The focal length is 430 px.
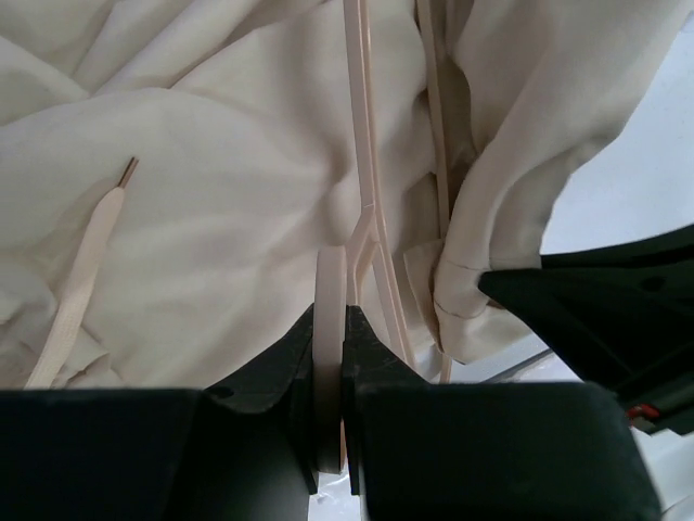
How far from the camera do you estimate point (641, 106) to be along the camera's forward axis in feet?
1.171

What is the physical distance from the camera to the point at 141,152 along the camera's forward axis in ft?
0.674

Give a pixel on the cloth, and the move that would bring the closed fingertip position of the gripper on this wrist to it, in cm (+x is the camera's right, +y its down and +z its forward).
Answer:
(217, 163), offset (-6.3, -7.0, 7.1)

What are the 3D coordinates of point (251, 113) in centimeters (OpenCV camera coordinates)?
(-5.1, -7.9, 21.8)

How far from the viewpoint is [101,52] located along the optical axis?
19.1 cm

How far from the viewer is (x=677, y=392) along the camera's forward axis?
0.172 m

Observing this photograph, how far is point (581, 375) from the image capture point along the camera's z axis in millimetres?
205

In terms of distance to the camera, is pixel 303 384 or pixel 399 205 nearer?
pixel 303 384

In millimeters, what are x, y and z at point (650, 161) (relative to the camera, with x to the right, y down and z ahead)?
(277, -97, 387)

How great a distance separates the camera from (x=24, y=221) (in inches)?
7.62

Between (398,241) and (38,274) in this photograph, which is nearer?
(38,274)

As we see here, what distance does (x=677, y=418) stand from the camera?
0.176m

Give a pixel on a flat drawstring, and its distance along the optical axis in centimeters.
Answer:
(87, 261), 20.5 centimeters

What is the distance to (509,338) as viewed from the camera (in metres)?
0.259

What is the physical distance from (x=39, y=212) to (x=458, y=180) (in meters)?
0.232

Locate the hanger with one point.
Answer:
(331, 284)

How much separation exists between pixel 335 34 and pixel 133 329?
0.188 meters

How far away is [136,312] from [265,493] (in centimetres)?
19.5

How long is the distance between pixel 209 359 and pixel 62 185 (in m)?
0.118

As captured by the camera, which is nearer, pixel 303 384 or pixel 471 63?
pixel 303 384
